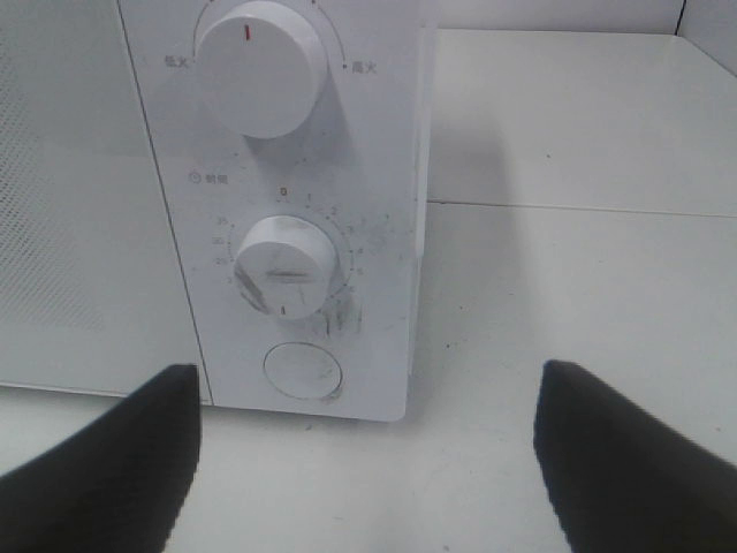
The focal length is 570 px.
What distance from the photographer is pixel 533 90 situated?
725 millimetres

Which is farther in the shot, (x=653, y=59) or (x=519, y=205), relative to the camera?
(x=653, y=59)

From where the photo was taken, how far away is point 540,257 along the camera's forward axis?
1.375 feet

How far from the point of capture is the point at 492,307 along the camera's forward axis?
371 mm

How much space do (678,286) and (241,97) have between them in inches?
13.34

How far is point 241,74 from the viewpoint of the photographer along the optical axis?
0.550ft

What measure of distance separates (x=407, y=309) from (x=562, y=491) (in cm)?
12.6

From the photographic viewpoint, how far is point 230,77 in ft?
0.55

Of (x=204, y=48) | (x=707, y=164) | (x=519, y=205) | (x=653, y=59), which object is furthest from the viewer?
(x=653, y=59)

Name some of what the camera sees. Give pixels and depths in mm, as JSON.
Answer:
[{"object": "round door button", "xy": [303, 371], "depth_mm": 257}]

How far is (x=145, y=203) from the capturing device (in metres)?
0.22

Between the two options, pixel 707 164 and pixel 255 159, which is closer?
pixel 255 159

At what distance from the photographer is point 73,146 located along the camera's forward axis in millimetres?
209

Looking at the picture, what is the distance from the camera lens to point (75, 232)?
231 millimetres

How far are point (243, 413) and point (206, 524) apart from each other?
60mm

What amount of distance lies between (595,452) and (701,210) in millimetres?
455

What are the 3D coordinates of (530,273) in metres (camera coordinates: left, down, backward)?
(-0.113, 0.013, -0.403)

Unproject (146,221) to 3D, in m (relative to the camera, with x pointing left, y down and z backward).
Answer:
(0.085, -0.013, -0.223)
